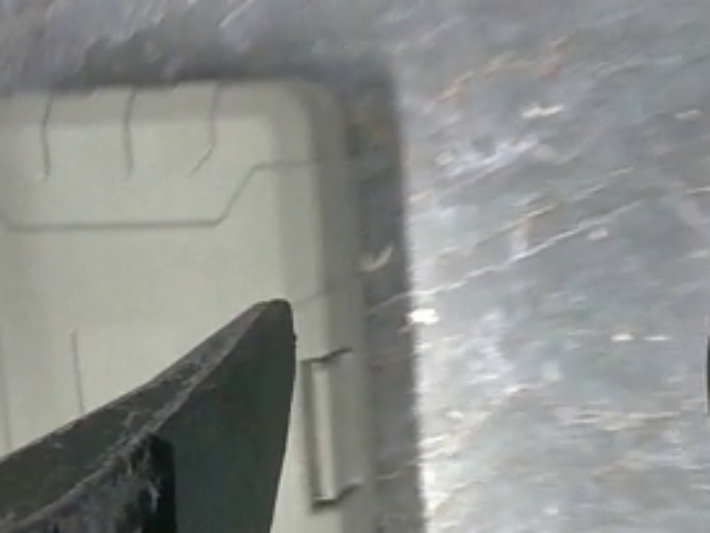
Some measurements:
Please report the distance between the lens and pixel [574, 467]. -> Around 31.8 centimetres.
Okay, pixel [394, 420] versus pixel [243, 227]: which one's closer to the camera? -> That's pixel [243, 227].
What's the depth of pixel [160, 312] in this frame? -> Somewhere near 30.0 centimetres.
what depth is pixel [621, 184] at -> Somewhere near 29.8 centimetres.
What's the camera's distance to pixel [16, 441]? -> 32.2 centimetres or so.
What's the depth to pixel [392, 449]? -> I'd estimate 33.7 centimetres.
